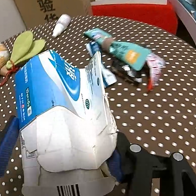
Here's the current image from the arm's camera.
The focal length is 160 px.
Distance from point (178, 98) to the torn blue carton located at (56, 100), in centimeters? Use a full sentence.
The actual distance between the torn blue carton located at (56, 100) and point (178, 98) is close to 16.2 cm.
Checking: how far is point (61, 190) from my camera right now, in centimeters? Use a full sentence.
Seen from the camera, point (61, 190) lies at a depth of 7.8 cm.
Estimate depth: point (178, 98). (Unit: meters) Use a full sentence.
Relative to the camera, point (178, 98) sits at a depth of 0.187 m.
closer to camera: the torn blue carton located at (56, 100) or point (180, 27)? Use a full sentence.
Measured from the camera, the closer of the torn blue carton located at (56, 100) and point (180, 27) is the torn blue carton located at (56, 100).
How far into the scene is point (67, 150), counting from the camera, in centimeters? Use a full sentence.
From the viewpoint of this photo, point (67, 150) is 8.4 cm away.
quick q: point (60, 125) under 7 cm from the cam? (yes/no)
No
